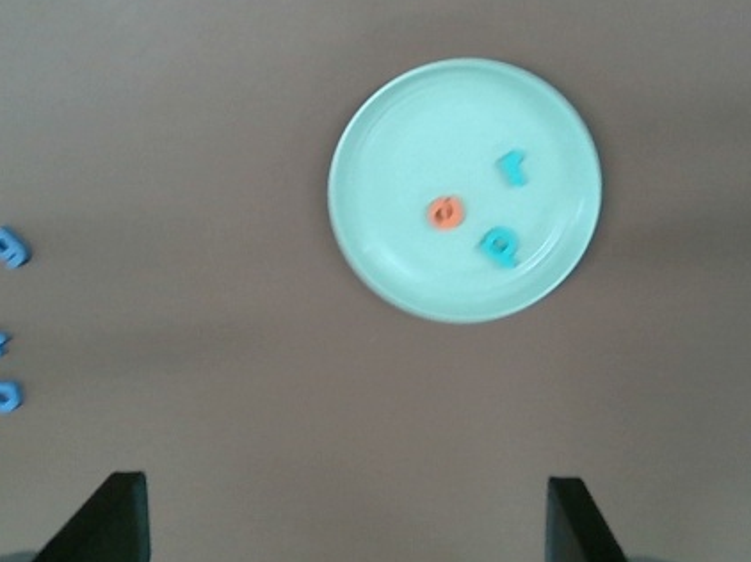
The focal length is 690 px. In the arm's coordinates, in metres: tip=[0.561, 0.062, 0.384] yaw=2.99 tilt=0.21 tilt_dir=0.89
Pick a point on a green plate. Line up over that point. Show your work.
Green plate: pixel (395, 171)
Spot straight below the gripper: (432, 174)
Offset right in the picture ≈ -0.029 m
Offset up in the picture ≈ 0.003 m
Picture right, in the arm's axes = (cos(yaw), sin(yaw)) = (cos(2.99), sin(2.99)) = (-0.989, 0.151)
Picture up, in the arm's axes = (-sin(yaw), cos(yaw)) = (-0.151, -0.989)
Move = offset right × picture right + offset up × picture up = -0.029 × (-0.989, 0.151) + 0.003 × (-0.151, -0.989) = (0.028, -0.007) m
New position = tip + move = (0.561, 0.062) + (0.028, -0.007) = (0.589, 0.055) m
Distance to move = √(0.028² + (-0.007)²) = 0.029 m
Lined up before the move (within 0.02 m)? 0.029 ≥ 0.02, so no
